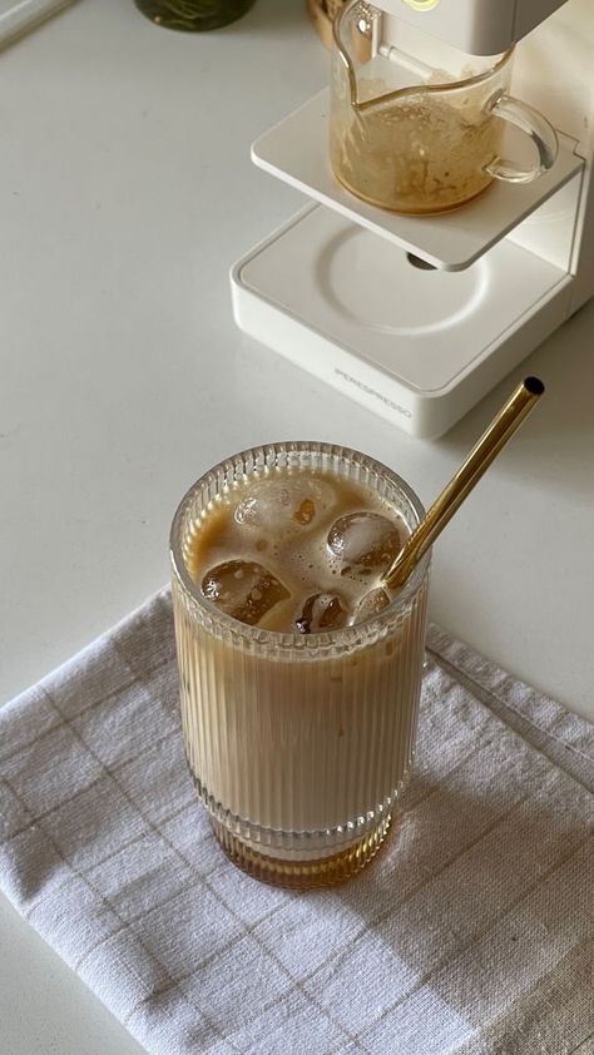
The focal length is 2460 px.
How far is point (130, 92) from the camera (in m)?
1.16
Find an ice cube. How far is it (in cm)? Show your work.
Position in the image: (285, 503)
Edge pixels: (234, 514), (333, 494)
Apparent span = √((333 - 234)² + (514 - 494)²) = 101 px
Physical span ≈ 3.3 cm
Distance = focal length × physical span / apparent span = 2460 × 3.3 / 101 = 80.4 cm
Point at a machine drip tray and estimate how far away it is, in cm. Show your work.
Position in the image: (392, 316)
Edge pixels: (232, 286), (540, 338)
Apparent span = √((540 - 232)² + (338 - 286)²) = 312 px
Physical span ≈ 12.9 cm
Distance = focal length × physical span / apparent span = 2460 × 12.9 / 312 = 101.7 cm
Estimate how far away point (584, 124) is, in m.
0.96
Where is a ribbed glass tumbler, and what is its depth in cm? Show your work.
Position in the image: (298, 698)
Edge pixels: (287, 442), (306, 886)
Apparent span = √((306 - 287)² + (886 - 442)²) = 444 px
Physical span ≈ 14.5 cm
Distance = focal length × physical span / apparent span = 2460 × 14.5 / 444 = 80.3 cm
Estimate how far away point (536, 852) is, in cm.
86.0
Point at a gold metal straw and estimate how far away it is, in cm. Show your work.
Position in the image: (463, 480)
Edge pixels: (387, 585), (538, 380)
Apparent span = √((538 - 387)² + (585 - 380)²) = 255 px
Physical span ≈ 7.9 cm
Distance = focal length × physical span / apparent span = 2460 × 7.9 / 255 = 76.2 cm
